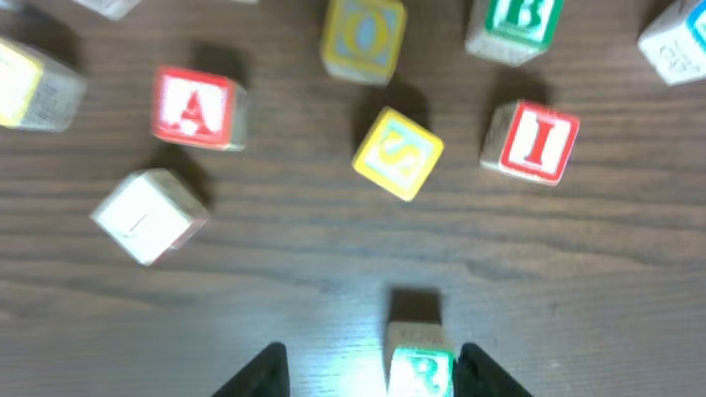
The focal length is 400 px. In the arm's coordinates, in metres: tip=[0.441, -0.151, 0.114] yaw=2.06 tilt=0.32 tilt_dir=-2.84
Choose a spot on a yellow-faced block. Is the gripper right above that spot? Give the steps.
Yellow-faced block: at (6, 72)
Where the gripper would land: (352, 256)
Error right in the image ≈ -0.141 m
Error up in the image ≈ 0.082 m
Image right, in the arm's axes = (cos(yaw), sin(yaw)) = (cos(2.06), sin(2.06)) = (-0.470, 0.883)
Image up, in the arm's axes = (-sin(yaw), cos(yaw)) = (-0.883, -0.470)
Move = error right × image right + error up × image up = -0.141 × (-0.470, 0.883) + 0.082 × (-0.883, -0.470) = (-0.006, -0.163) m
New position = tip + move = (0.441, -0.151) + (-0.006, -0.163) = (0.435, -0.314) m
Length of the move = √((-0.006)² + (-0.163)²) = 0.163 m
Lined up (within 0.02 m)? 0.163 ≥ 0.02, so no
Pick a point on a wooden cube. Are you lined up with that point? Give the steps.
Wooden cube: at (364, 29)
Where the gripper would land: (352, 256)
Error right in the image ≈ 0.002 m
Error up in the image ≈ 0.102 m
Image right, in the arm's axes = (cos(yaw), sin(yaw)) = (cos(2.06), sin(2.06)) = (-0.470, 0.883)
Image up, in the arm's axes = (-sin(yaw), cos(yaw)) = (-0.883, -0.470)
Move = error right × image right + error up × image up = 0.002 × (-0.470, 0.883) + 0.102 × (-0.883, -0.470) = (-0.091, -0.046) m
New position = tip + move = (0.441, -0.151) + (-0.091, -0.046) = (0.350, -0.197) m
Length of the move = √((-0.091)² + (-0.046)²) = 0.102 m
Lined up (within 0.02 m)? 0.102 ≥ 0.02, so no
